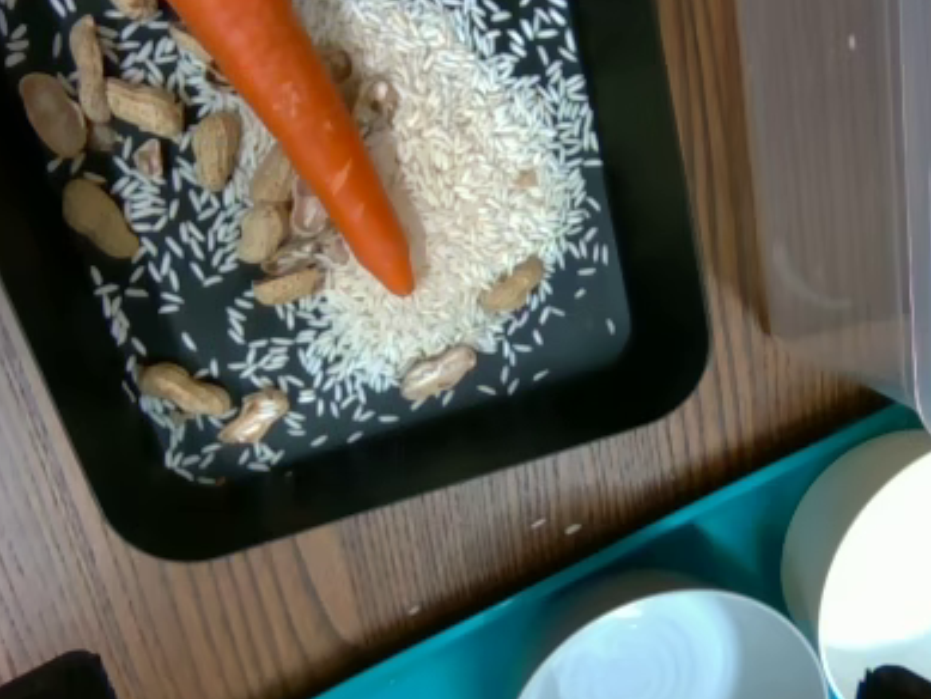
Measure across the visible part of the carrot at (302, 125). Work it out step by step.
Physical size ≈ 2.2 cm
Opposite edges: (278, 144), (343, 96)
Size in the image = sqrt((343 - 278)^2 + (144 - 96)^2) = 81 px
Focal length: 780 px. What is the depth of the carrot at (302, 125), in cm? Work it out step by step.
Depth = focal length * physical size / size in the image = 780 * 2.2 / 81 = 21.2 cm
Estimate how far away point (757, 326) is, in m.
0.29
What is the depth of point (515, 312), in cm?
26.2
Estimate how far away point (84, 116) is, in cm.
22.1
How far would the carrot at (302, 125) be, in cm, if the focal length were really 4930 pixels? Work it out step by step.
Depth = focal length * physical size / size in the image = 4930 * 2.2 / 81 = 133.9 cm
